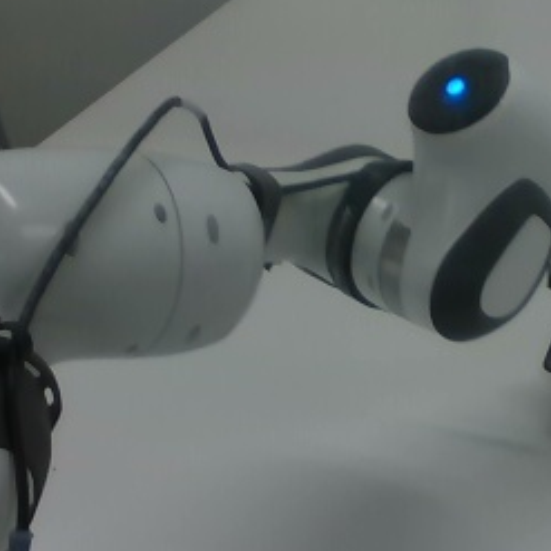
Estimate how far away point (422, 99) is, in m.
0.846
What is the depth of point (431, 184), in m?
0.838
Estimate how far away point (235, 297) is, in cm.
69.5
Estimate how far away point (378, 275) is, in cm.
86.8
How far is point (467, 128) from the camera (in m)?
0.820
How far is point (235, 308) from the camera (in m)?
0.700
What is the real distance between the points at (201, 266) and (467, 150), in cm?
22.3
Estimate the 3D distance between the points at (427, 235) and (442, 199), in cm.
2.4
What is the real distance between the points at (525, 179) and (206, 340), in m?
0.252
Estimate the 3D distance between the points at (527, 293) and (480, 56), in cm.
15.3
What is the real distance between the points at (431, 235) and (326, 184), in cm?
9.7
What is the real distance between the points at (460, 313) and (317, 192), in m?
0.130
